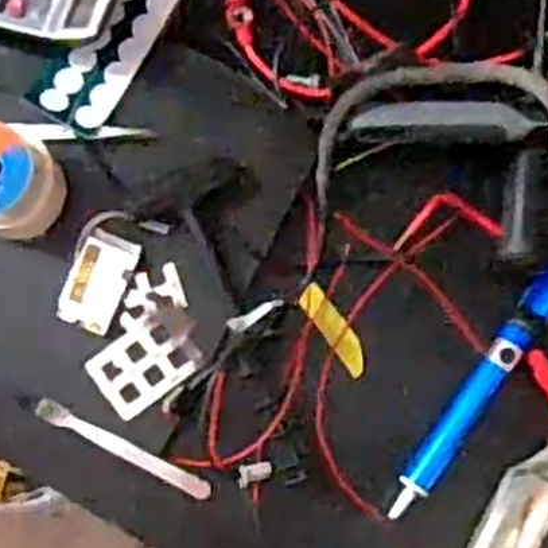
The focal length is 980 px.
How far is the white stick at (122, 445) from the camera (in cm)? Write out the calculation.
Endpoints: (36, 404), (210, 496)
Actual size ≈ 12.5 cm
Size in pixels = √((210 − 36)² + (496 − 404)²) = 197 px
Depth = focal length × actual size / size in pixels = 980 × 12.5 / 197 = 62.2 cm
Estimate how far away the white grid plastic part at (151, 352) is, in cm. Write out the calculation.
Endpoints: (86, 375), (190, 316)
Actual size ≈ 7.4 cm
Size in pixels = √((190 − 86)² + (375 − 316)²) = 120 px
Depth = focal length × actual size / size in pixels = 980 × 7.4 / 120 = 60.4 cm
